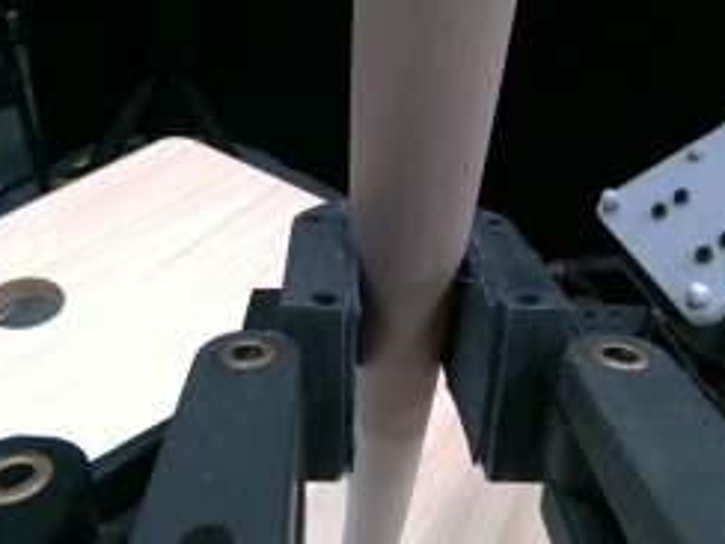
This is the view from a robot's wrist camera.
Could you estimate how far the point at column 711, row 313 is from the camera? 17.7 cm.
Can you tell how far the point at column 57, row 191 is from the camera? 51.6 cm.
Which object, the point at column 236, row 138 or the point at column 343, row 393, has more distance to the camera? The point at column 236, row 138.
For this image, determine the depth of the point at column 438, row 215. 8.6 cm.
hey which is further back, the point at column 25, row 10 or the point at column 37, row 292 The point at column 25, row 10.
Not the pixel distance, the real one: how far is the point at column 57, row 191 from the point at column 37, row 292? 11.2 cm.
Estimate how far the point at column 711, row 313 lies from the point at column 25, row 10 in the physical scene. 130.8 cm.
